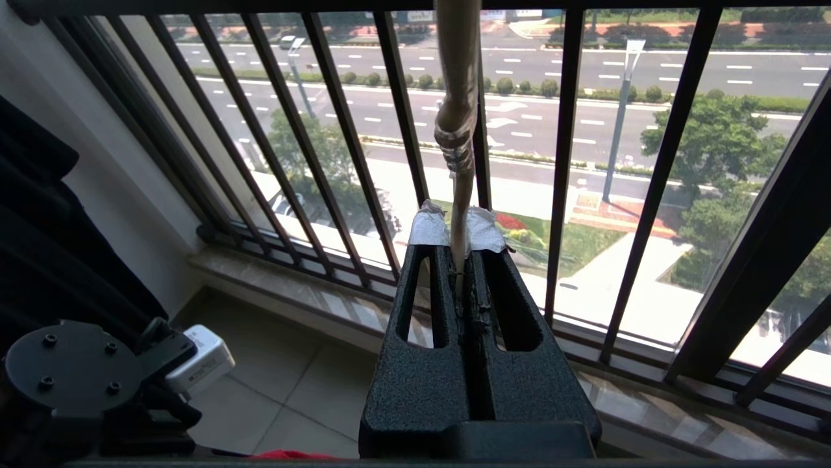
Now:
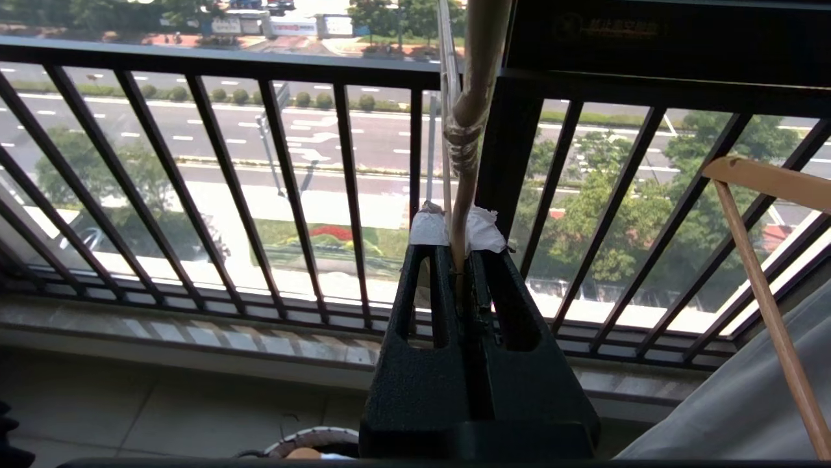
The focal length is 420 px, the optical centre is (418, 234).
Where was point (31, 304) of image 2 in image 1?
[231, 257]
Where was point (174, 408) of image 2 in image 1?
[331, 378]
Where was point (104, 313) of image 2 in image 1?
[284, 275]
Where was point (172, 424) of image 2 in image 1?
[328, 393]
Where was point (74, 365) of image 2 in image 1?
[258, 317]
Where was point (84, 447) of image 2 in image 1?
[257, 394]
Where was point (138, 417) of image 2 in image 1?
[301, 379]
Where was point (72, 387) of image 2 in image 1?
[254, 336]
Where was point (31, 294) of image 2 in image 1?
[232, 248]
